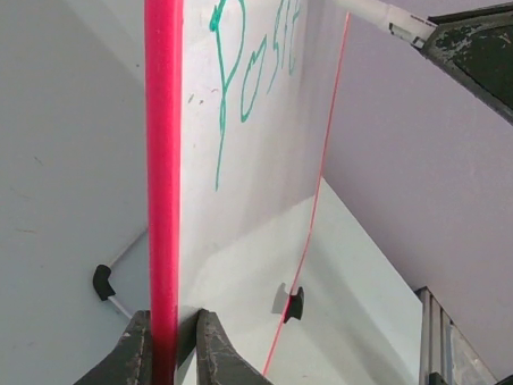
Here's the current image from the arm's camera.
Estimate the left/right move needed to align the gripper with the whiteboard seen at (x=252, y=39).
Right by 2.0 centimeters.
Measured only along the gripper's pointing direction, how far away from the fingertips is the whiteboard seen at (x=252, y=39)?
4.7 centimeters.
